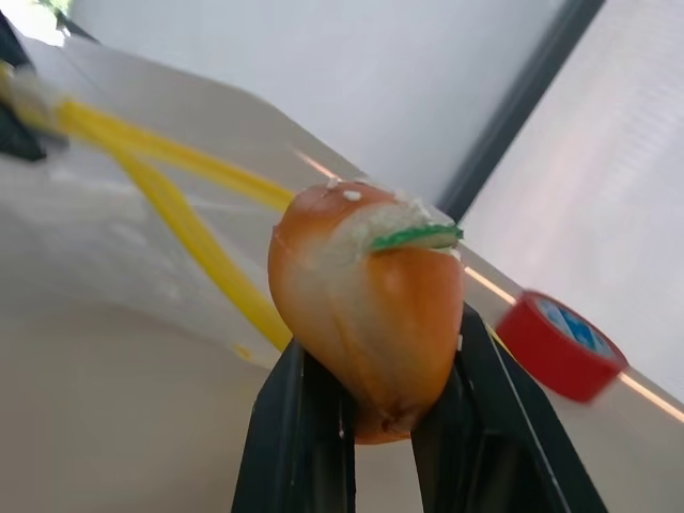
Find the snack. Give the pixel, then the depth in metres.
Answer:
(363, 282), 0.058 metres

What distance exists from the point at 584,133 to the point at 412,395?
801mm

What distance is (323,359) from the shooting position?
2.45 inches

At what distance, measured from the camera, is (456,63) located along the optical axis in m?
0.81

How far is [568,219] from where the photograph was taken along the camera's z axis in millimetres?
711

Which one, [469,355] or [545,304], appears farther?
[545,304]

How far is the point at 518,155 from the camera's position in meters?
0.78

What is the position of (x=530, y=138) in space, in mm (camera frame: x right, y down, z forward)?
(357, -216, 765)

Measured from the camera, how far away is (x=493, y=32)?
2.558ft

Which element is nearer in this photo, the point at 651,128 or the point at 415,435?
the point at 415,435

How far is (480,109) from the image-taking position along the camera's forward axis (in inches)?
32.08

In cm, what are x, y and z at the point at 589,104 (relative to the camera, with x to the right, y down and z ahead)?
(43.2, -25.9, 70.8)

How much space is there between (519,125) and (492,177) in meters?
0.10

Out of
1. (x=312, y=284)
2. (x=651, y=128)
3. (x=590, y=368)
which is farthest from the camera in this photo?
(x=651, y=128)

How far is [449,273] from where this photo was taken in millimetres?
62

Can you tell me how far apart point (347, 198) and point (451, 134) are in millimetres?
840

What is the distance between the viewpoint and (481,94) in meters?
0.81
